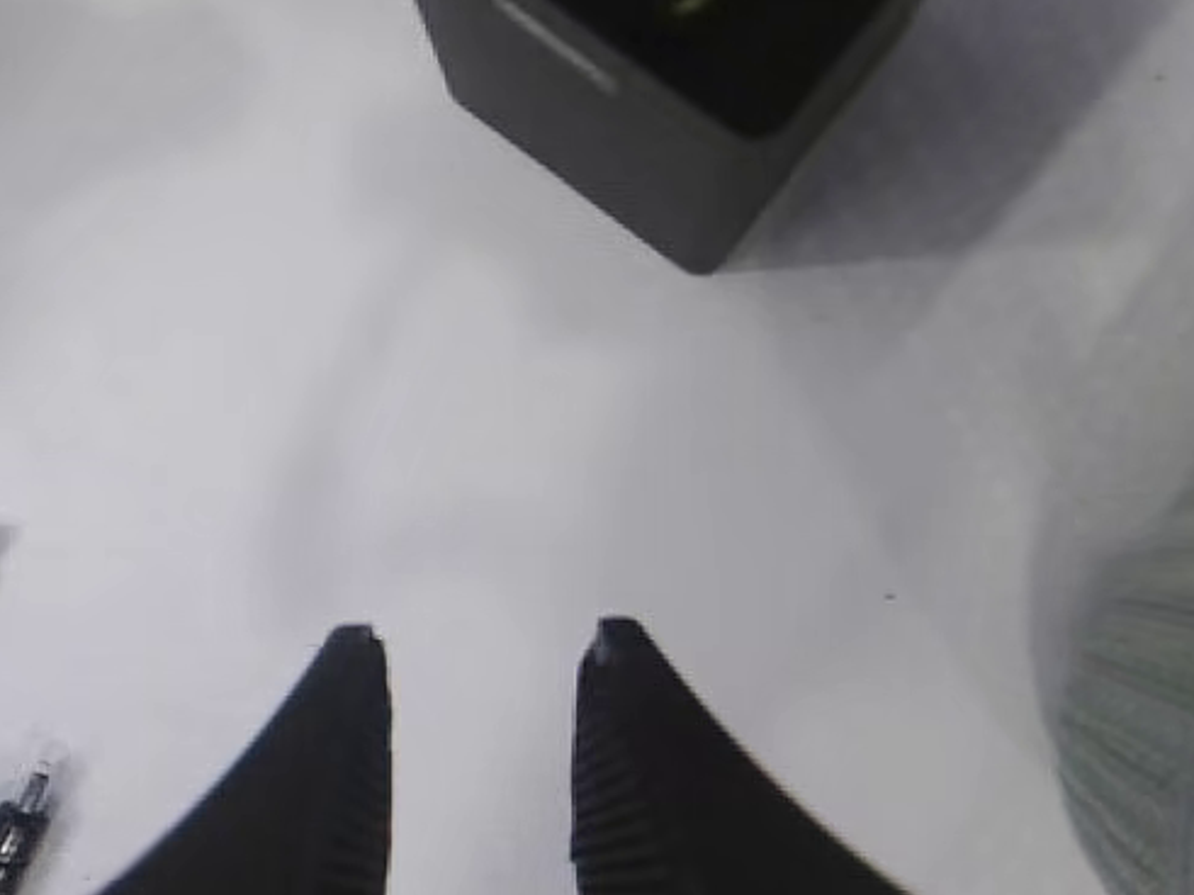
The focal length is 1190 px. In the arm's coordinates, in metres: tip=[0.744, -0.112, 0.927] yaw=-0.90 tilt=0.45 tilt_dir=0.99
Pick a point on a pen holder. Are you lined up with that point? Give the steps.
Pen holder: at (660, 27)
Going straight down, the gripper lands at: (555, 526)
Error right in the image ~ 0.022 m
Error up in the image ~ 0.104 m
Image right, in the arm's axes = (cos(yaw), sin(yaw)) = (cos(-0.90), sin(-0.90)) = (0.622, -0.783)
Image up, in the arm's axes = (-sin(yaw), cos(yaw)) = (0.783, 0.622)
Move = error right * image right + error up * image up = 0.022 * (0.622, -0.783) + 0.104 * (0.783, 0.622) = (0.095, 0.047) m
Target = tip + move = (0.744, -0.112) + (0.095, 0.047) = (0.839, -0.065) m
Distance to move = sqrt(0.095**2 + 0.047**2) = 0.106 m
Lined up (within 0.02 m)? 0.106 >= 0.02, so no
